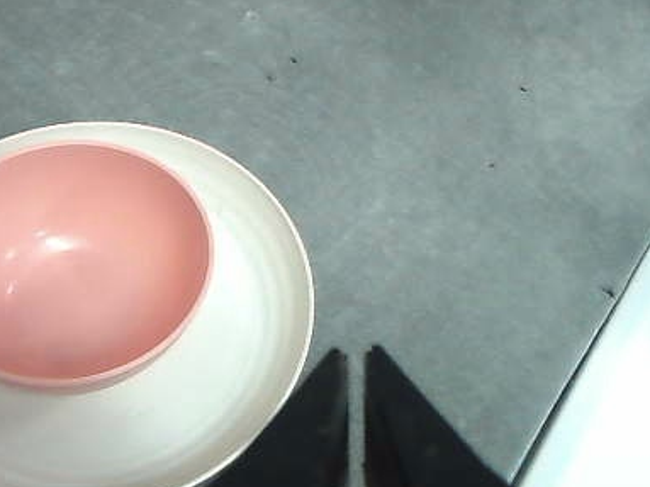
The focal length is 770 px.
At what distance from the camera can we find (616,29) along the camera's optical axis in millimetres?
599

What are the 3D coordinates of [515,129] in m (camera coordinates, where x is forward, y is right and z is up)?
(0.517, 0.130, 0.078)

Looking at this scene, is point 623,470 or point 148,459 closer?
point 148,459

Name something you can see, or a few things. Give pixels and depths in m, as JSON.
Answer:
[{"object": "red bowl", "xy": [63, 262], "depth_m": 0.393}, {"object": "white plate", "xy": [246, 347], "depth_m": 0.392}]

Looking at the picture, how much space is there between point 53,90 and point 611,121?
0.38 metres

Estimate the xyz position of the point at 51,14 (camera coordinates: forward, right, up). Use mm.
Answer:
(482, -171, 144)

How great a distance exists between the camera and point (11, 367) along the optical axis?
13.87 inches

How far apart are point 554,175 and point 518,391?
159mm

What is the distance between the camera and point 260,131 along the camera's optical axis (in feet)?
1.53

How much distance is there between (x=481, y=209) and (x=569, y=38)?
19.7cm

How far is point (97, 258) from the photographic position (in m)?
0.40

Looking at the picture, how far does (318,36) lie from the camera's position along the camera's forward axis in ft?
1.71

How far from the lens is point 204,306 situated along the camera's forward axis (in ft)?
1.30

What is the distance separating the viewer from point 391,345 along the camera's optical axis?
16.38 inches

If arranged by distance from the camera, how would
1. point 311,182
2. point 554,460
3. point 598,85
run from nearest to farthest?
point 554,460 < point 311,182 < point 598,85

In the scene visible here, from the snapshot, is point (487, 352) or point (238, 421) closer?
point (238, 421)

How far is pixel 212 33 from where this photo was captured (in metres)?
0.50

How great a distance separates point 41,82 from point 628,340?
375mm
